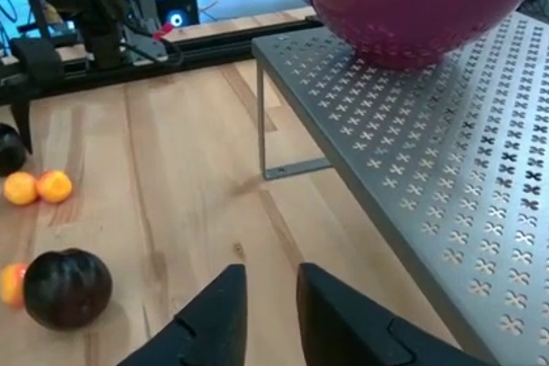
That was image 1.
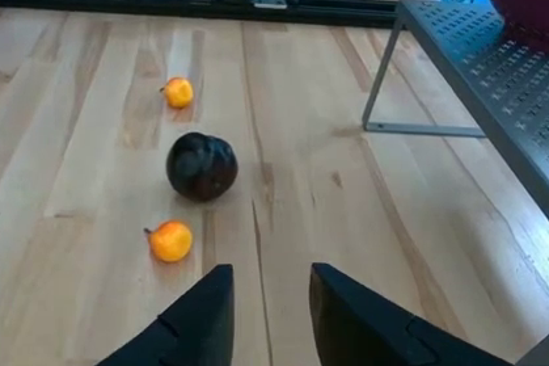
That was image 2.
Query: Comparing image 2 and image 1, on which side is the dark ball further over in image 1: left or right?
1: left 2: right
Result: 1
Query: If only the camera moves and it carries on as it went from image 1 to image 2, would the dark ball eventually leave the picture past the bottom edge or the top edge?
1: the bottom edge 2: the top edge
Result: 2
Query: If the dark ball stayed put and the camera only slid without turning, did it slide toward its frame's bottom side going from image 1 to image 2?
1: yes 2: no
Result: 1
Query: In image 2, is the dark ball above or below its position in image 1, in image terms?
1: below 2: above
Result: 2
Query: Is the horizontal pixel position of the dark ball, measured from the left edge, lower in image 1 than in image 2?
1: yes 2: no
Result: 1
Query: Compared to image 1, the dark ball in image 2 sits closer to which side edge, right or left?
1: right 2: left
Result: 1
